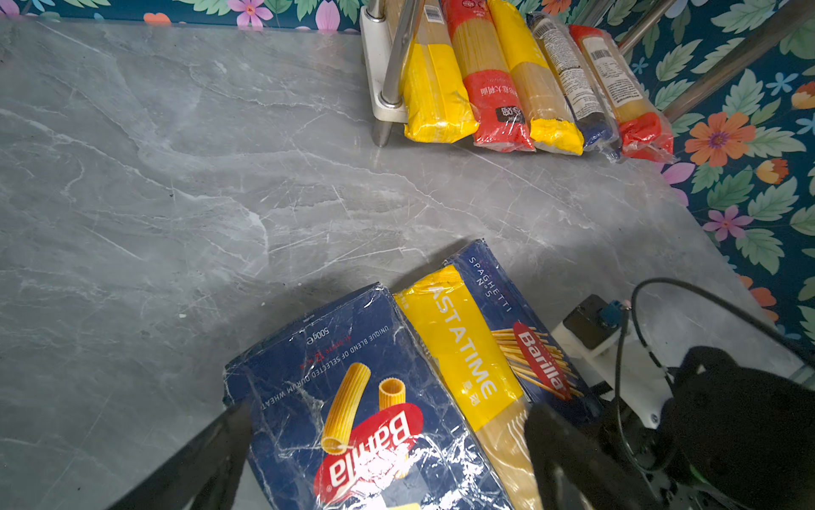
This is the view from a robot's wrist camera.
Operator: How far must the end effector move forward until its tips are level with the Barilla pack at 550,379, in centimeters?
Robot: About 14.4 centimeters, forward only.
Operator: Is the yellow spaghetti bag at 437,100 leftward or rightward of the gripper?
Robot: Easy: right.
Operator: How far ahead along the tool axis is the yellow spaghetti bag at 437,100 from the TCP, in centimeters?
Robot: About 30.1 centimeters along the axis.
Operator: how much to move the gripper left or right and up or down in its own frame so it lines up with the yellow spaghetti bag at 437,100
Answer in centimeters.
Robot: Move the gripper 4.9 centimeters to the right and 9.0 centimeters up.
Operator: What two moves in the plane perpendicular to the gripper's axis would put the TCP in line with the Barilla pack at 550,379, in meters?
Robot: To line the gripper up with the Barilla pack at 550,379 in its own frame, it should move 0.160 meters to the right and 0.149 meters down.
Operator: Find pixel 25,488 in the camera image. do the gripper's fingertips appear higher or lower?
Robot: In the camera image, the gripper's fingertips appear higher than pixel 25,488.
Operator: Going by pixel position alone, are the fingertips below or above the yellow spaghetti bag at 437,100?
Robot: The fingertips appear below the yellow spaghetti bag at 437,100 in the photo.
